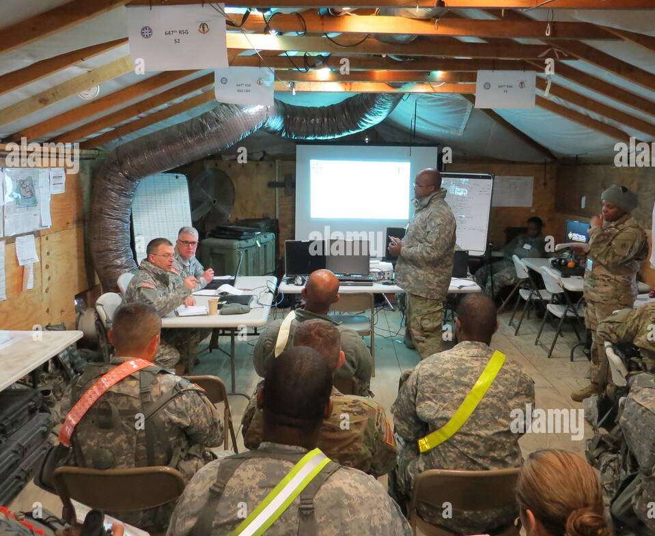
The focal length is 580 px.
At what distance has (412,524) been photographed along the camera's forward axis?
2.11 m

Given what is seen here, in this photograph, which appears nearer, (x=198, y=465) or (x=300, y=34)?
(x=198, y=465)

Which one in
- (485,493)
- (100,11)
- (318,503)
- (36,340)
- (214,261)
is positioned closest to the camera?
(318,503)

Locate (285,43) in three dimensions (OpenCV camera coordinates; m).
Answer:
(-0.32, -1.73, 4.52)

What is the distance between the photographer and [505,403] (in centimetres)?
214

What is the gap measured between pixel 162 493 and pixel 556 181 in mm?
8204

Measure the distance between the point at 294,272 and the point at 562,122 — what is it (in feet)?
11.8

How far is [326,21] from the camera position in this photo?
13.0ft

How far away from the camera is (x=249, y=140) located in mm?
8688

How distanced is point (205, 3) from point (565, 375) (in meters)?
4.26

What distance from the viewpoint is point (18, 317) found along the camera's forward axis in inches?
191

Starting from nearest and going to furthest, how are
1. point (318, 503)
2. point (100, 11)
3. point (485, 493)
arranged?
point (318, 503) < point (485, 493) < point (100, 11)

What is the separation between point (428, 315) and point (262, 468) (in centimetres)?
385

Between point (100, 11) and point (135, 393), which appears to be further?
point (100, 11)

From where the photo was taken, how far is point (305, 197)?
8.21 meters

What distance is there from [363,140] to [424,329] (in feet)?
14.4

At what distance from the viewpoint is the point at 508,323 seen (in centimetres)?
709

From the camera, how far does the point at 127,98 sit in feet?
16.6

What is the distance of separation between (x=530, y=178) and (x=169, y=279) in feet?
20.8

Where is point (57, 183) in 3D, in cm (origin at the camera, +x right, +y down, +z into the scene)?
(-258, -81, 566)

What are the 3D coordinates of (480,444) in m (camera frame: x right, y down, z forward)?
(0.57, 0.65, 2.12)

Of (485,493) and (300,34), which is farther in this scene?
(300,34)

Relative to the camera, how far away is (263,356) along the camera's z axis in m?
3.05
